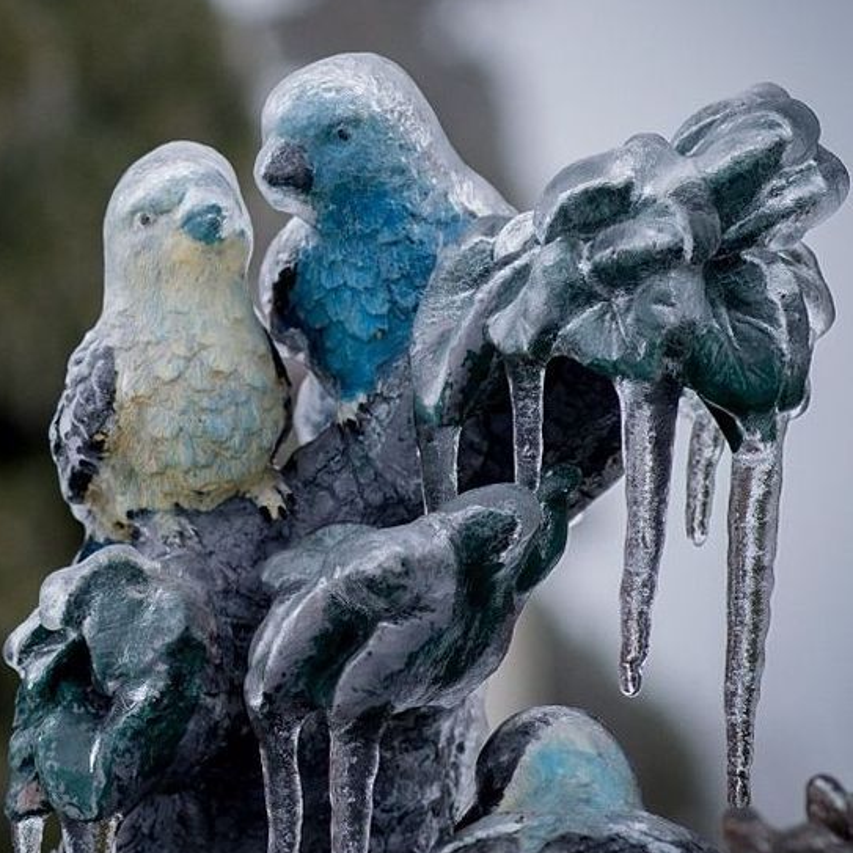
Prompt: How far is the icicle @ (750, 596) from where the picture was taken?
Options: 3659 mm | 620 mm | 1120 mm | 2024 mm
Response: 620 mm

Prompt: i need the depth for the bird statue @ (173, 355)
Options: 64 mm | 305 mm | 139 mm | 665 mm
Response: 665 mm

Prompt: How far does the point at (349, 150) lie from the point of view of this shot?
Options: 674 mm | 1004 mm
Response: 674 mm

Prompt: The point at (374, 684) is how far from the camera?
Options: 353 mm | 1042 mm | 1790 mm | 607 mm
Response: 607 mm

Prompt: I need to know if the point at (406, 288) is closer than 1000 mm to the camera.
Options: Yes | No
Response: Yes

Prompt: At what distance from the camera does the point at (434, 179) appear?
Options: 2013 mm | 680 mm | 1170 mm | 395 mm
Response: 680 mm

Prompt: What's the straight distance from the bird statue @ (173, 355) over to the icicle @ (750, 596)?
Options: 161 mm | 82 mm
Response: 161 mm

